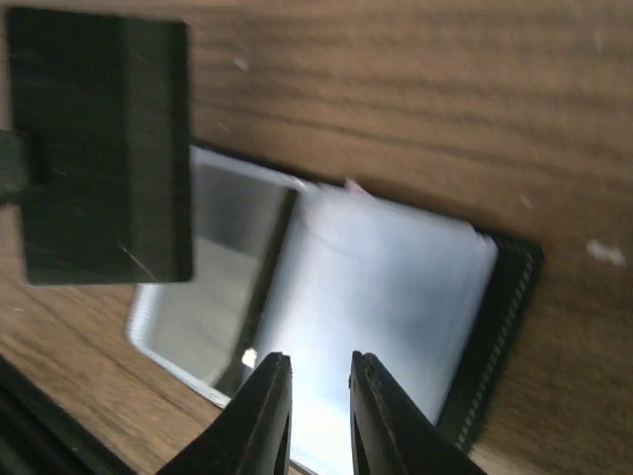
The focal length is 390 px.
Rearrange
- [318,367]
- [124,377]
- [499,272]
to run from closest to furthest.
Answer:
1. [499,272]
2. [318,367]
3. [124,377]

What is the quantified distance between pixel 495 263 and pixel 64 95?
0.14m

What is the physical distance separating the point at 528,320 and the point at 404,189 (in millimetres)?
58

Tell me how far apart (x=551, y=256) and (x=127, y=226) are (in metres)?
0.13

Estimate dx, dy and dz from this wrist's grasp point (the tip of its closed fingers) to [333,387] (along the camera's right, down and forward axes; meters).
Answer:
(0.005, 0.017, 0.038)

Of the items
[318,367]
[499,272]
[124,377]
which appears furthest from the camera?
[124,377]

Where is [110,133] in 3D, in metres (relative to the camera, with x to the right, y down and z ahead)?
(-0.063, -0.032, 0.119)

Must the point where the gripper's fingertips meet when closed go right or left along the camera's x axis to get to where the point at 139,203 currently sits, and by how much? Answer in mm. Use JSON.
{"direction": "left", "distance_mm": 57}

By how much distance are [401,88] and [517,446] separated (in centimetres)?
12.4

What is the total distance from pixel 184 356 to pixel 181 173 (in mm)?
82

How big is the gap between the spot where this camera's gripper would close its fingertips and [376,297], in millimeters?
41

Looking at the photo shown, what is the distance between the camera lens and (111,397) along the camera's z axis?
0.641 ft

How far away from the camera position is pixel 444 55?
0.444 ft

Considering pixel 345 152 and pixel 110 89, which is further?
pixel 345 152

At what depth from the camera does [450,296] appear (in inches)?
4.62

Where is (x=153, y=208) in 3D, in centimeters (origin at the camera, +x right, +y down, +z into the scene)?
(-5.2, -0.9, 12.4)

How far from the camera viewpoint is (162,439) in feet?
0.58

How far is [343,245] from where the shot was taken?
0.14 meters

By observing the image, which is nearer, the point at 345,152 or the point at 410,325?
the point at 410,325

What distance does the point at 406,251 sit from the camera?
125 mm

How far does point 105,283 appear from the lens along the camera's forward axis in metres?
0.12

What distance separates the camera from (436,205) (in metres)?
0.13

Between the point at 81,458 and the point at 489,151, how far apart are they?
0.25m

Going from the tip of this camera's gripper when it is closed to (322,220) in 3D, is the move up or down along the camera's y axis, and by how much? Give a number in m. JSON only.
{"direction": "up", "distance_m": 0.041}

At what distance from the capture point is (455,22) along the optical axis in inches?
5.31

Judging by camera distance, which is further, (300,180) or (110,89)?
(300,180)

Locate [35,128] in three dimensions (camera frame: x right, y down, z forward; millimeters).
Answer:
(-85, -33, 116)
